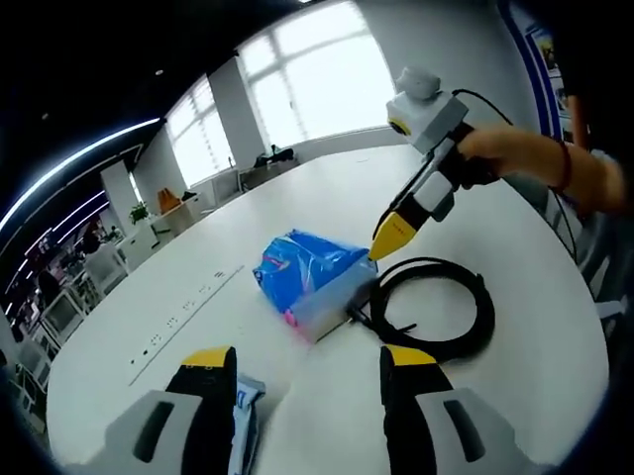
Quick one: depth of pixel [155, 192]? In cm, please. About 391.6cm.
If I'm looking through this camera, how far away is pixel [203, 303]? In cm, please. About 30.1cm.
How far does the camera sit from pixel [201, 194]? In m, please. About 2.742m.
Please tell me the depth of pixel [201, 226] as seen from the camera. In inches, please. About 30.2in.
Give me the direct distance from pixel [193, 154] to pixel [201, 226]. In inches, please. About 137.1in.
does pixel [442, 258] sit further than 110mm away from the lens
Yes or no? Yes.
